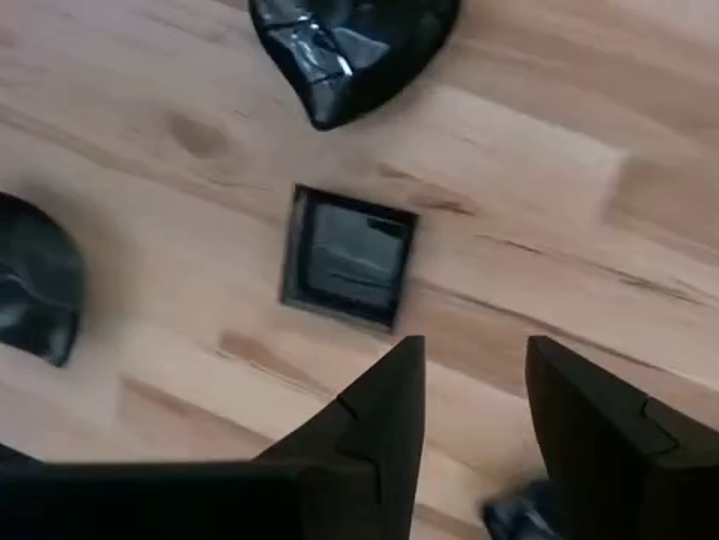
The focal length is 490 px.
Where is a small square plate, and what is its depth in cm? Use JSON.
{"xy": [348, 233], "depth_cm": 24.2}
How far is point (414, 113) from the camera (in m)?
0.23
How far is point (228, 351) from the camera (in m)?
0.28
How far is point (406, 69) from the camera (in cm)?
19.9
